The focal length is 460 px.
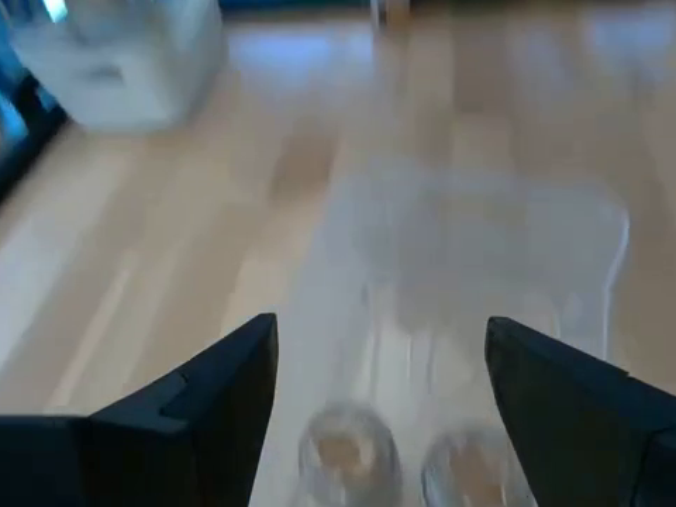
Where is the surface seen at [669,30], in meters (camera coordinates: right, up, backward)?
(0.301, 0.203, -0.418)

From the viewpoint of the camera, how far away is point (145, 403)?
0.206 feet

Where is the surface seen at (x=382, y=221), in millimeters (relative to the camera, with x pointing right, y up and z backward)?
(31, 22, -326)

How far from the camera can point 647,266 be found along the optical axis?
0.276m

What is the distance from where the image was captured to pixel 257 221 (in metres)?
0.342

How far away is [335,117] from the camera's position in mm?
407

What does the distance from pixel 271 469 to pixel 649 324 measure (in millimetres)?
221

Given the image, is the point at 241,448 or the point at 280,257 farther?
the point at 280,257

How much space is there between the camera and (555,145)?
349mm

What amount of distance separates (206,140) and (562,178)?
0.975 ft

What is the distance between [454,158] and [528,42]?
0.176 metres

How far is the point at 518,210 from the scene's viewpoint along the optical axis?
1.034 ft

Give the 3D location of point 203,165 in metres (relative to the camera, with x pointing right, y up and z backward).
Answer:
(-0.116, 0.076, -0.391)

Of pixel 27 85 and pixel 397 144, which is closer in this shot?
pixel 397 144

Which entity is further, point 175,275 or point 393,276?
point 175,275

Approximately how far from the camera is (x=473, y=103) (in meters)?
0.393

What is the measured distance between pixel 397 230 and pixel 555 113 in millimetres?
174

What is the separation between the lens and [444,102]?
0.398 meters

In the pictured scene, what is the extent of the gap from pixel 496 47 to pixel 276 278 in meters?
0.318

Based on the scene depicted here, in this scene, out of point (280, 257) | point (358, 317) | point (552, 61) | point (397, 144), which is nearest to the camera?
point (358, 317)

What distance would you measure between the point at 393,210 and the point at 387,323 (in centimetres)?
9.2

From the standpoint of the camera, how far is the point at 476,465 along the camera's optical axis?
168mm

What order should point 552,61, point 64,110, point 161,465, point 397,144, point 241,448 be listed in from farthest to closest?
point 64,110 > point 552,61 > point 397,144 > point 241,448 > point 161,465
